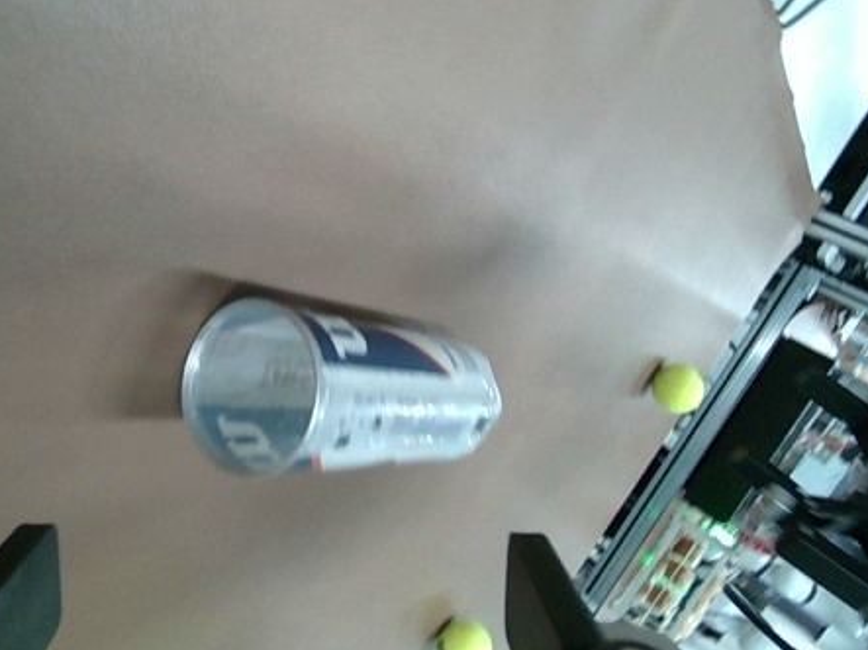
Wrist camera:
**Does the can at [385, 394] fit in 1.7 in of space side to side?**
no

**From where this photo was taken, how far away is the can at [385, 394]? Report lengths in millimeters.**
360

